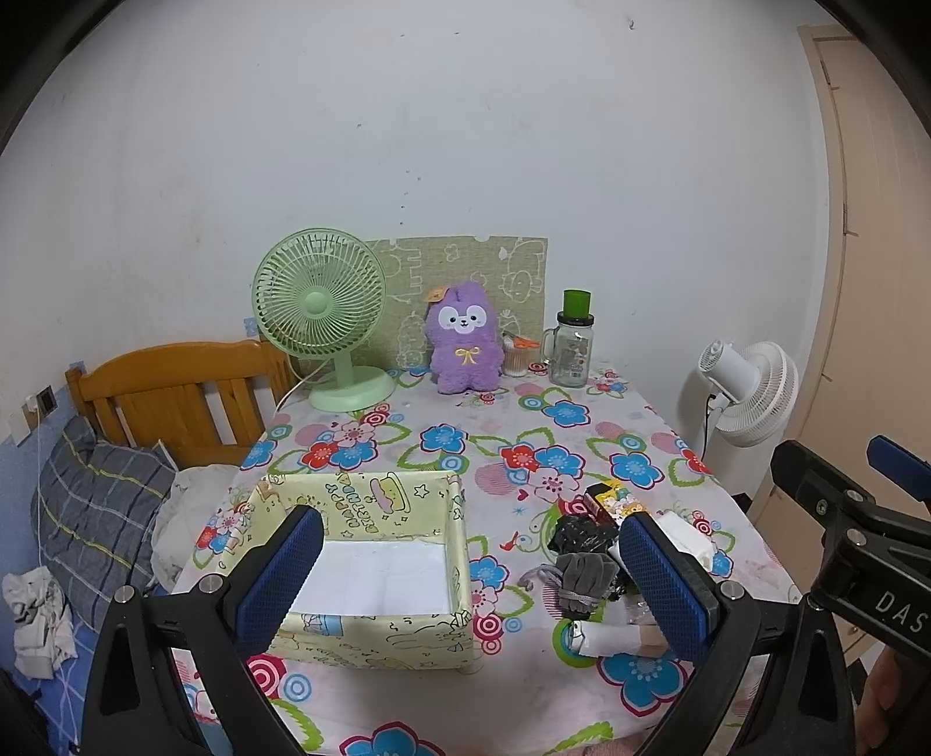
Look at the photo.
Question: Does the square fabric box or the purple plush toy sit farther from the camera?
[A] the purple plush toy [B] the square fabric box
Answer: A

Question: Which one is more in the foreground, the white fan at (757,379) or the green fan at (318,287)?
[A] the white fan [B] the green fan
Answer: B

Question: Teleop here, how wide is the purple plush toy so I can set the jaws?
[A] 6.3 cm [B] 12.3 cm
Answer: B

